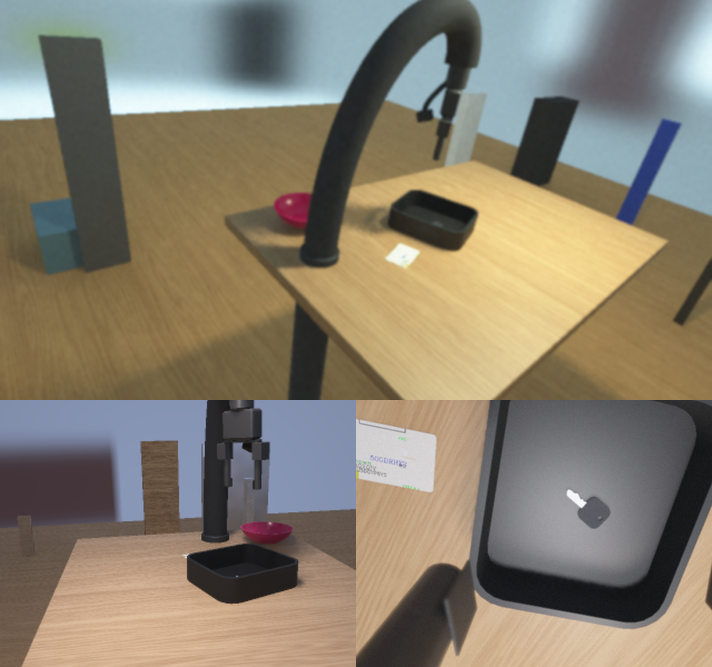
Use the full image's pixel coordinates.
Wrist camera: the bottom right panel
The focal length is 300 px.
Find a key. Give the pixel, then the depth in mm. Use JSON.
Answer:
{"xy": [590, 510], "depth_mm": 289}

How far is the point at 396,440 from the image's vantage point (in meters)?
0.28

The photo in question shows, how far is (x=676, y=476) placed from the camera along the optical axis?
0.904 feet

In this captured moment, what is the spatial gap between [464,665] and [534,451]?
27.0cm

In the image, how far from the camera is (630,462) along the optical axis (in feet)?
0.90

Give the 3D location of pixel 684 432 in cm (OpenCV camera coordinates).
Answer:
(13.5, -9.1, 26.2)

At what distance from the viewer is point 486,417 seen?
0.27 metres

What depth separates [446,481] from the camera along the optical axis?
0.958 ft

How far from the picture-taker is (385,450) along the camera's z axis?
0.28 m

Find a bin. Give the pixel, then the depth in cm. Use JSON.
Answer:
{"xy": [608, 458], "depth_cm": 27.3}

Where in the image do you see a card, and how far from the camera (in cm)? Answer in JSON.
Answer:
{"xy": [387, 454], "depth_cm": 28.5}

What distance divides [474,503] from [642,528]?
170 mm

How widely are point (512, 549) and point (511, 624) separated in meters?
0.10

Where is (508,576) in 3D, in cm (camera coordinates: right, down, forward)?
(-2.6, 4.5, 31.4)

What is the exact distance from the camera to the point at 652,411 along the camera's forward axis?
0.26m

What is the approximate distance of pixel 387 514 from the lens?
1.006ft

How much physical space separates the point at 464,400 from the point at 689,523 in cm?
22.3
